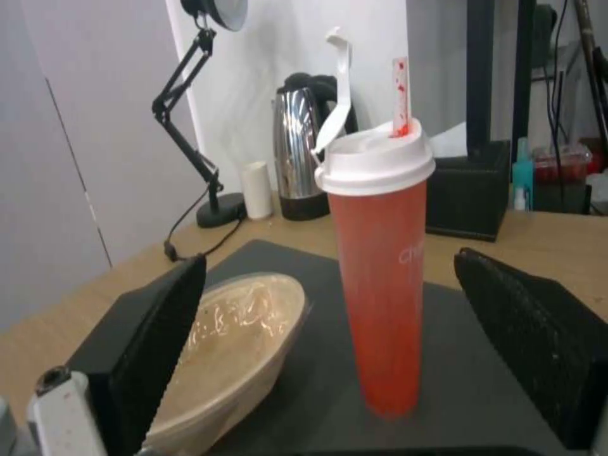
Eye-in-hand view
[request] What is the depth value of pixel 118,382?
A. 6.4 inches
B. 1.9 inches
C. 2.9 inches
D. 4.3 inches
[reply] C. 2.9 inches
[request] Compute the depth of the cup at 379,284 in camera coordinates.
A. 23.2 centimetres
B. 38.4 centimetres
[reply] A. 23.2 centimetres
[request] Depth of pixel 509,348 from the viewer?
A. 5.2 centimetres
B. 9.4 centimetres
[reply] B. 9.4 centimetres
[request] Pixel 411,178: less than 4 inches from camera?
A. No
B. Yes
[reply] A. No
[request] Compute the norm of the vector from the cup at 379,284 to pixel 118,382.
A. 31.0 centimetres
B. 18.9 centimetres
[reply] B. 18.9 centimetres
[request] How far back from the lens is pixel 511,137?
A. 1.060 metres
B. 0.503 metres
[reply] A. 1.060 metres
